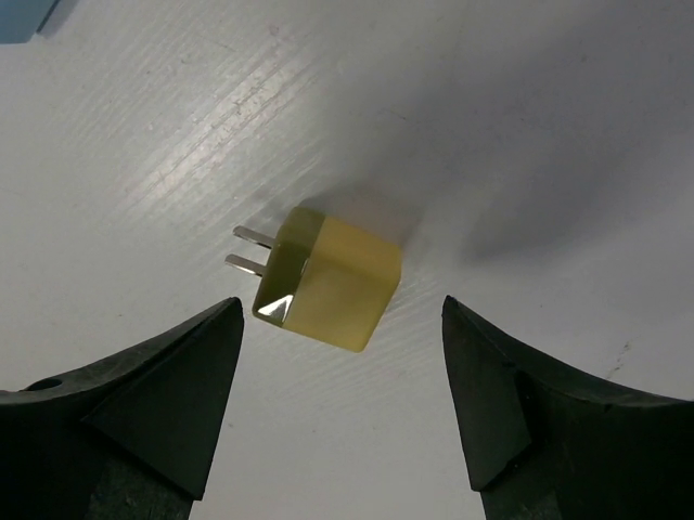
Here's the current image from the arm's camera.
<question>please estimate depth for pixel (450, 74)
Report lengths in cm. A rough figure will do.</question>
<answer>Somewhere near 13 centimetres.</answer>
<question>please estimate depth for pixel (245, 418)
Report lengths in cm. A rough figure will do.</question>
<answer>Somewhere near 22 centimetres.</answer>
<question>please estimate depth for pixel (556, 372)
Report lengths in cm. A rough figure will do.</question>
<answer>Somewhere near 9 centimetres.</answer>
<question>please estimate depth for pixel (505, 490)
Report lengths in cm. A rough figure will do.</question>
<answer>Somewhere near 9 centimetres.</answer>
